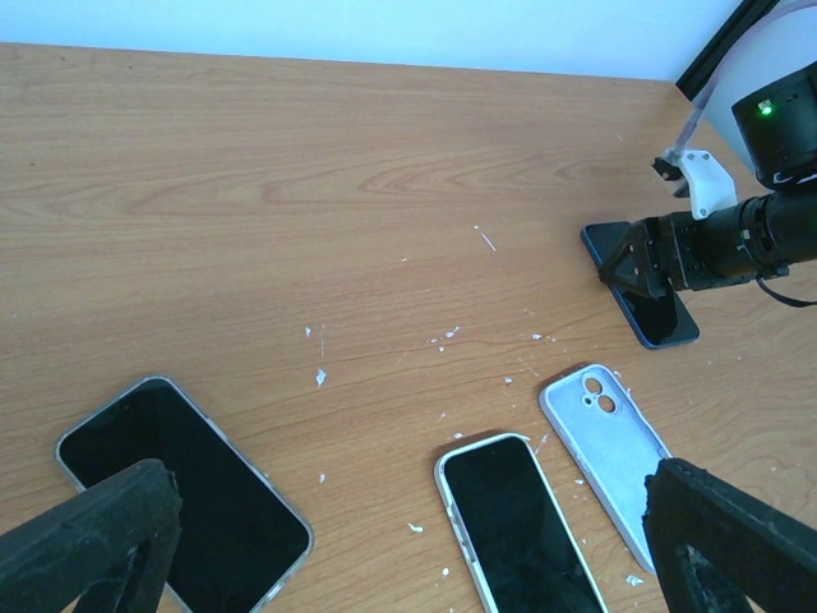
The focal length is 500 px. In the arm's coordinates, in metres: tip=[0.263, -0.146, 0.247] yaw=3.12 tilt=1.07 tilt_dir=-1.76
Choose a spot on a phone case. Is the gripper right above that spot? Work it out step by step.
Phone case: at (614, 446)
Going straight down, the gripper lands at: (292, 599)
Gap right in the image ≈ 0.236 m
Gap up in the image ≈ 0.112 m
Image right, in the arm's axes = (cos(yaw), sin(yaw)) = (cos(3.12), sin(3.12)) = (-1.000, 0.022)
Image up, in the arm's axes = (-sin(yaw), cos(yaw)) = (-0.022, -1.000)
Move = gap right · image right + gap up · image up = 0.236 · (-1.000, 0.022) + 0.112 · (-0.022, -1.000) = (-0.238, -0.107) m
New position = tip + move = (0.263, -0.146) + (-0.238, -0.107) = (0.025, -0.253) m
Length of the move = √((-0.238)² + (-0.107)²) = 0.261 m
Lined up (within 0.02 m)? 0.261 ≥ 0.02, so no
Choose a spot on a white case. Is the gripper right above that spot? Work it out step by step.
White case: at (443, 488)
Going straight down, the gripper lands at: (292, 599)
Gap right in the image ≈ 0.089 m
Gap up in the image ≈ 0.066 m
Image right, in the arm's axes = (cos(yaw), sin(yaw)) = (cos(3.12), sin(3.12)) = (-1.000, 0.022)
Image up, in the arm's axes = (-sin(yaw), cos(yaw)) = (-0.022, -1.000)
Move = gap right · image right + gap up · image up = 0.089 · (-1.000, 0.022) + 0.066 · (-0.022, -1.000) = (-0.090, -0.064) m
New position = tip + move = (0.263, -0.146) + (-0.090, -0.064) = (0.173, -0.210) m
Length of the move = √((-0.090)² + (-0.064)²) = 0.110 m
Lined up (within 0.02 m)? 0.110 ≥ 0.02, so no
